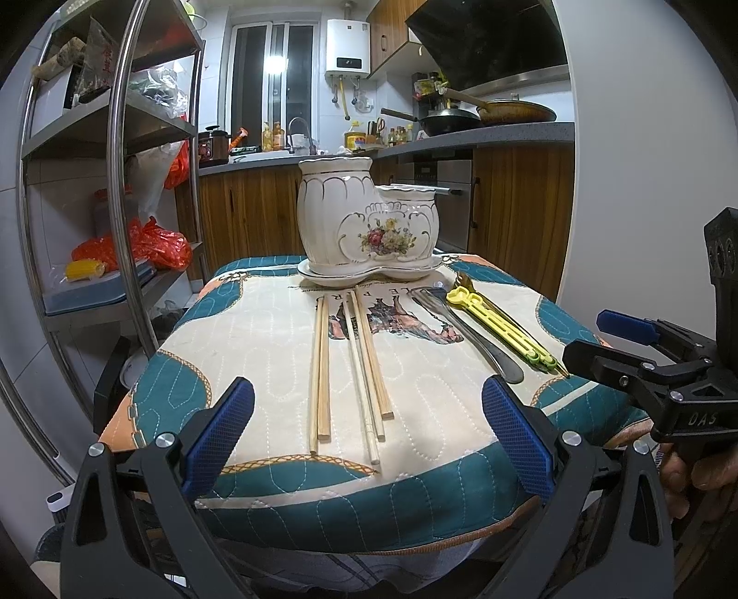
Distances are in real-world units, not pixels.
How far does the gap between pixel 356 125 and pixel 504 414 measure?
230.9 centimetres

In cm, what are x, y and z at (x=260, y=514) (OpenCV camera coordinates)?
(-4.9, 10.0, 9.9)

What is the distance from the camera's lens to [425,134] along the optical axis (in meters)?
1.701

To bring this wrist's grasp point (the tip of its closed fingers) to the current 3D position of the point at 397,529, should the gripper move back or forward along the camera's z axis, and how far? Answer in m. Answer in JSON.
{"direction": "back", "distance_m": 0.028}

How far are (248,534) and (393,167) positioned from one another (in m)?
1.397

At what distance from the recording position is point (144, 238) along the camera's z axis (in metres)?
0.530

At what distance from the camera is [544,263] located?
0.538 m

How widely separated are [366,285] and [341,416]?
21.2 centimetres

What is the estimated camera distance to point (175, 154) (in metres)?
0.769

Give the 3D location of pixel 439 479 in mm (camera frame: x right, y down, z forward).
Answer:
(37, 87, 117)

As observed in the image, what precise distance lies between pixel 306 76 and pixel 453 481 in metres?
2.660

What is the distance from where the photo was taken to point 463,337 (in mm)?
233

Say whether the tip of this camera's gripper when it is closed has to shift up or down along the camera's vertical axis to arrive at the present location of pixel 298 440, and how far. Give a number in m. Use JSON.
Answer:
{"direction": "down", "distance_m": 0.040}

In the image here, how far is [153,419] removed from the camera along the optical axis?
5.29 inches

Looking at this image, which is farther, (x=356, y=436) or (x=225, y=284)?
(x=225, y=284)

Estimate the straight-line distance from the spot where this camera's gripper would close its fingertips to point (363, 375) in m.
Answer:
0.062

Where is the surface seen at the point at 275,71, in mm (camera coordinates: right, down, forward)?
(-748, -1927, 1696)

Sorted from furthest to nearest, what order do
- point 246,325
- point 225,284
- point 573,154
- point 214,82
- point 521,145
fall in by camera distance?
point 214,82 → point 521,145 → point 573,154 → point 225,284 → point 246,325

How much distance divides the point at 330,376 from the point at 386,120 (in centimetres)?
213.2

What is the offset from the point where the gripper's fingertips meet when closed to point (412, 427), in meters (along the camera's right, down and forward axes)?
(0.026, 0.035, 0.016)

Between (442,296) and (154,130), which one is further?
(154,130)

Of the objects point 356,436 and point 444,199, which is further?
point 444,199

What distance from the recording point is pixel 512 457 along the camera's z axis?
7.8 centimetres

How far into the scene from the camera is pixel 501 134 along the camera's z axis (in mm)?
540

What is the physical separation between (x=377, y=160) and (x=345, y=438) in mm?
1550

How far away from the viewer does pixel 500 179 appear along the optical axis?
0.623m

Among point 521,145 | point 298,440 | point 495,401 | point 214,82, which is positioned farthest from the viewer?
point 214,82
